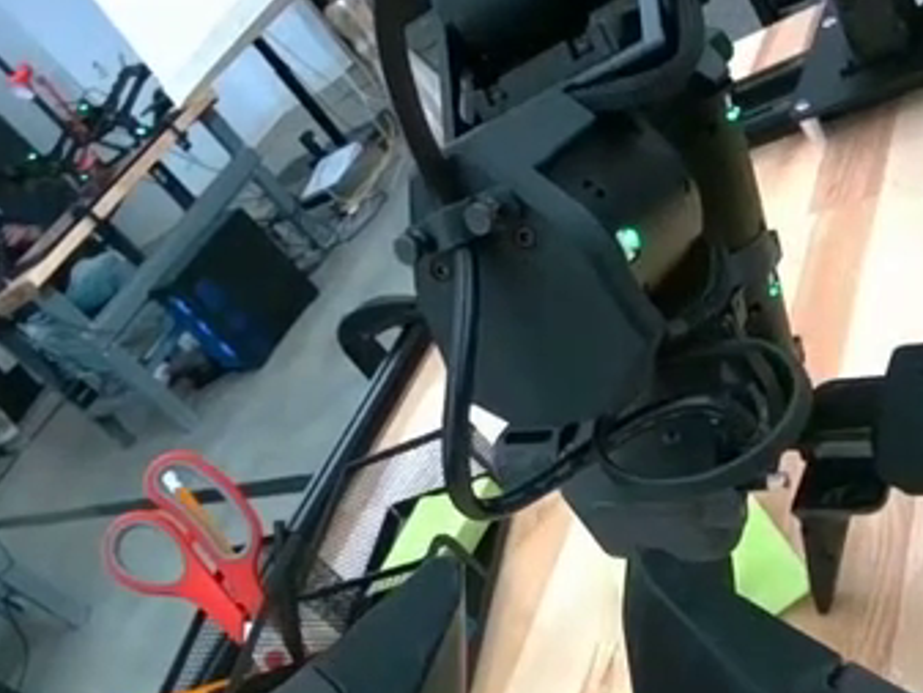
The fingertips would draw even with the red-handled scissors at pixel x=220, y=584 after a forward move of 29.6cm.
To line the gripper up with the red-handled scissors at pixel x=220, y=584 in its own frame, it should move 13.7cm left and 16.4cm down.
